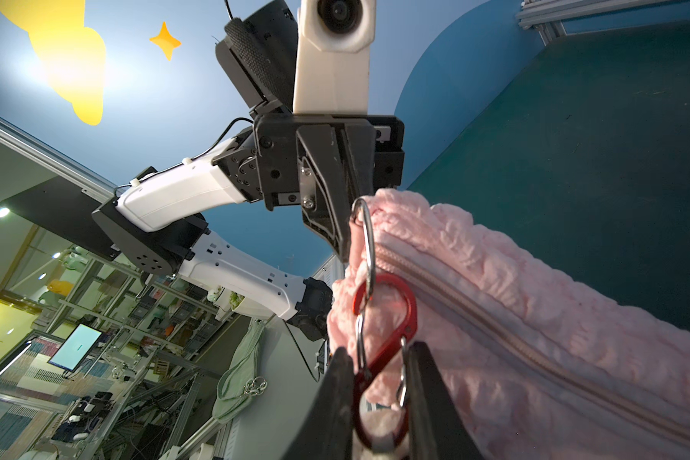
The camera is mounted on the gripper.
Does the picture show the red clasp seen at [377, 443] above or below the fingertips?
Below

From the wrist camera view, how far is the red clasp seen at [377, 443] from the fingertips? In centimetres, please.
Roughly 2.9 centimetres

